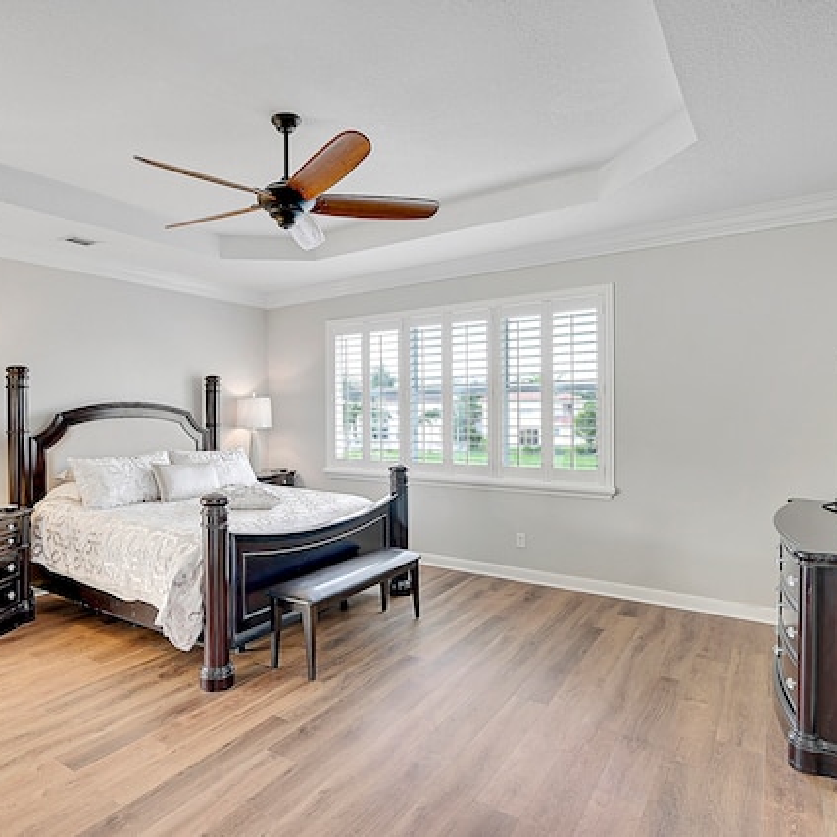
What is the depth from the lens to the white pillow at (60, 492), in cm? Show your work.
Edge pixels: (40, 501), (79, 502)
True size parallel to the image plane ≈ 28.7 cm
Size in pixels = √((79 - 40)² + (502 - 501)²) = 39 px
Focal length ≈ 610 px
Distance = focal length × true size / size in pixels = 610 × 28.7 / 39 = 448.9 cm
